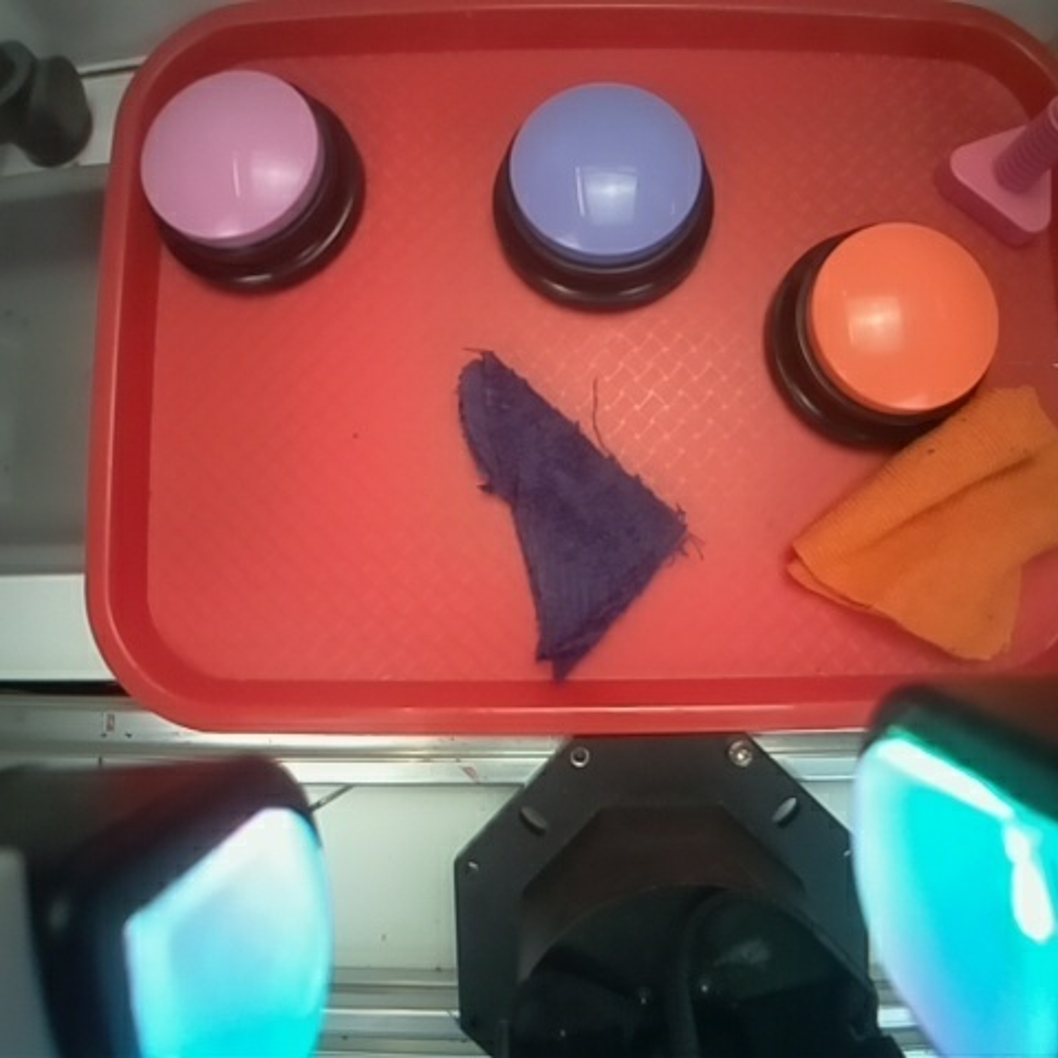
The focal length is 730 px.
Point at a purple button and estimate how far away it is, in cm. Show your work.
Pixel: (607, 164)
Endpoints: (510, 174), (702, 174)
Apparent size = 702 - 510 = 192 px
True size ≈ 7.3 cm
Distance = focal length * true size / apparent size = 730 * 7.3 / 192 = 27.8 cm
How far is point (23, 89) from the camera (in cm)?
26.9
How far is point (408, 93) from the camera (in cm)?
30.2
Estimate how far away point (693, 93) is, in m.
0.305
